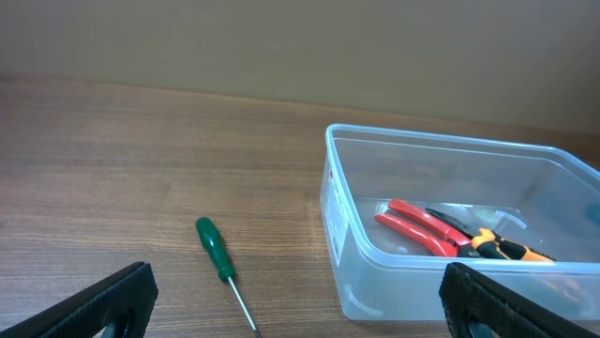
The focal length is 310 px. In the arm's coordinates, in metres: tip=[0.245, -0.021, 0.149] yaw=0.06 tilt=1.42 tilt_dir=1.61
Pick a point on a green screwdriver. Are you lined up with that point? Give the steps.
Green screwdriver: at (211, 238)
Going straight down, the gripper lands: below the picture
Gap right in the picture ≈ -0.062 m
Gap up in the picture ≈ 0.138 m
Picture right, in the arm's axes = (cos(yaw), sin(yaw)) = (cos(0.06), sin(0.06)) = (0.998, 0.060)
Picture up, in the arm's axes = (-sin(yaw), cos(yaw)) = (-0.060, 0.998)
Move = gap right × picture right + gap up × picture up = -0.062 × (0.998, 0.060) + 0.138 × (-0.060, 0.998) = (-0.070, 0.134) m
Target = tip + move = (0.245, -0.021) + (-0.070, 0.134) = (0.175, 0.113) m
Distance to move = √((-0.070)² + 0.134²) = 0.151 m
Lined up (within 0.02 m)? 0.151 ≥ 0.02, so no
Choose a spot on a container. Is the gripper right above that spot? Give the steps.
Container: at (517, 188)
Going straight down, the gripper lands: below the picture
Gap right in the picture ≈ 0.315 m
Gap up in the picture ≈ 0.262 m
Picture right, in the arm's axes = (cos(yaw), sin(yaw)) = (cos(0.06), sin(0.06)) = (0.998, 0.060)
Picture up, in the arm's axes = (-sin(yaw), cos(yaw)) = (-0.060, 0.998)
Move = gap right × picture right + gap up × picture up = 0.315 × (0.998, 0.060) + 0.262 × (-0.060, 0.998) = (0.299, 0.280) m
Target = tip + move = (0.245, -0.021) + (0.299, 0.280) = (0.544, 0.259) m
Distance to move = √(0.299² + 0.280²) = 0.410 m
Lined up (within 0.02 m)? 0.410 ≥ 0.02, so no
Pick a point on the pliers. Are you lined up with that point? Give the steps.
Pliers: at (448, 244)
Going straight down, the gripper lands: below the picture
Gap right in the picture ≈ 0.181 m
Gap up in the picture ≈ 0.159 m
Picture right, in the arm's axes = (cos(yaw), sin(yaw)) = (cos(0.06), sin(0.06)) = (0.998, 0.060)
Picture up, in the arm's axes = (-sin(yaw), cos(yaw)) = (-0.060, 0.998)
Move = gap right × picture right + gap up × picture up = 0.181 × (0.998, 0.060) + 0.159 × (-0.060, 0.998) = (0.171, 0.170) m
Target = tip + move = (0.245, -0.021) + (0.171, 0.170) = (0.416, 0.149) m
Distance to move = √(0.171² + 0.170²) = 0.241 m
Lined up (within 0.02 m)? 0.241 ≥ 0.02, so no
